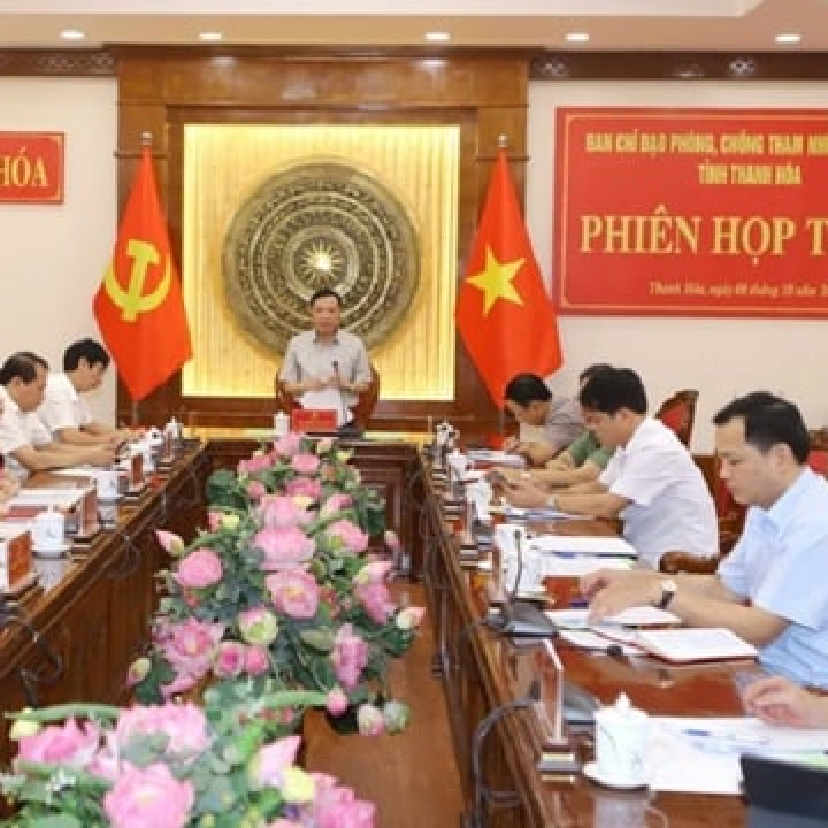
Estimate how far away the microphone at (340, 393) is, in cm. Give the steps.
Opposite edges: (336, 359), (347, 426)
Physical size across the line of sight ≈ 30.6 cm
Size in the image = √((347 − 336)² + (426 − 359)²) = 68 px
Focal length ≈ 1560 px
Distance from the camera = focal length × physical size ÷ size in the image = 1560 × 30.6 ÷ 68 = 702.0 cm
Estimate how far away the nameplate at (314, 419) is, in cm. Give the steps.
Opposite edges: (290, 420), (339, 422)
Physical size across the line of sight ≈ 20.9 cm
Size in the image = √((339 − 290)² + (422 − 420)²) = 49 px
Distance from the camera = focal length × physical size ÷ size in the image = 1560 × 20.9 ÷ 49 = 665.4 cm
